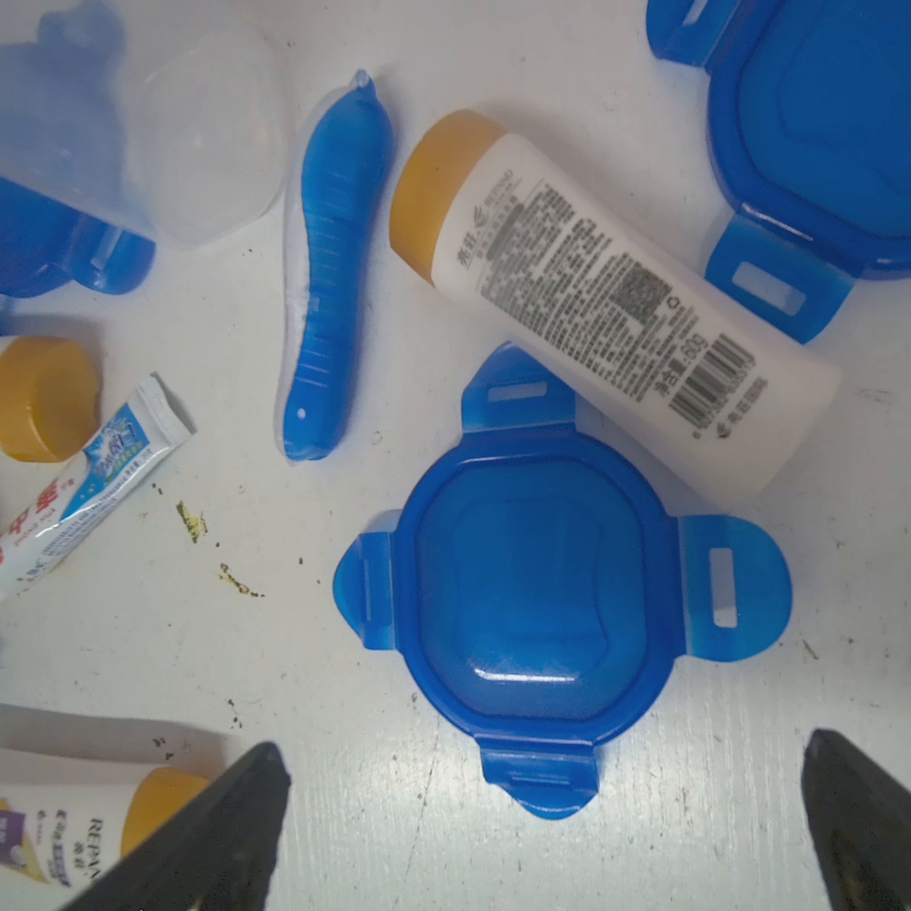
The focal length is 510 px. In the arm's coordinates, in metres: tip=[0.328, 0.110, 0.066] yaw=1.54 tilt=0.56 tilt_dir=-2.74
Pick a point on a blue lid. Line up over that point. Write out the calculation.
Blue lid: pixel (534, 582)
Going straight down, the gripper lands at: (557, 685)
Error right in the image: about -0.007 m
Error up in the image: about 0.026 m
Image right, in the arm's axes = (cos(yaw), sin(yaw)) = (cos(1.54), sin(1.54)) = (0.031, 1.000)
Image up, in the arm's axes = (-sin(yaw), cos(yaw)) = (-1.000, 0.031)
Move = error right * image right + error up * image up = -0.007 * (0.031, 1.000) + 0.026 * (-1.000, 0.031) = (-0.026, -0.006) m
New position = tip + move = (0.328, 0.110) + (-0.026, -0.006) = (0.302, 0.104) m
Length of the move = sqrt((-0.026)^2 + (-0.006)^2) = 0.027 m
Lined up before moving (within 0.02 m)? 0.027 >= 0.02, so no
